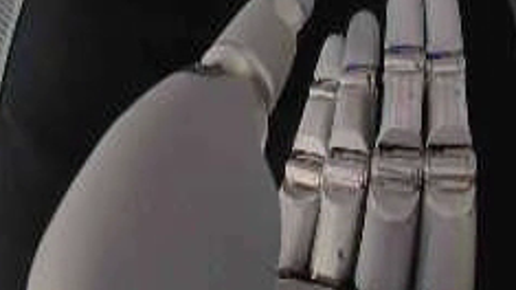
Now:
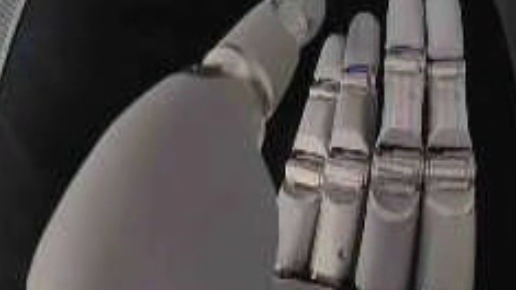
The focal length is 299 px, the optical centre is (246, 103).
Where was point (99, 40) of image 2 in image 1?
[100, 28]
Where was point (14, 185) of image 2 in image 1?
[21, 180]
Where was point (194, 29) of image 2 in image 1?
[195, 17]
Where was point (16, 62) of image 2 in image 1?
[18, 59]
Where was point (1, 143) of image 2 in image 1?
[6, 141]
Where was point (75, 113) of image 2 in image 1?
[79, 102]
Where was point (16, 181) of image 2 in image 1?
[23, 176]
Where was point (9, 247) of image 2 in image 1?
[19, 242]
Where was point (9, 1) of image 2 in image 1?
out of view
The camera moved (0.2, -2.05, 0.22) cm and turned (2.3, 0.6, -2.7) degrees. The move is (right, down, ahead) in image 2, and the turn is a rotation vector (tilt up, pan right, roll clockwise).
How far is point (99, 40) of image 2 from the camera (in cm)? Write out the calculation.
Same point in image 1: (100, 28)
Lens distortion: too large to triangulate
Depth ~ 109.2 cm
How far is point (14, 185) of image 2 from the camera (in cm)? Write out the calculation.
Same point in image 1: (21, 180)
Lens distortion: too large to triangulate
Depth ~ 116.2 cm
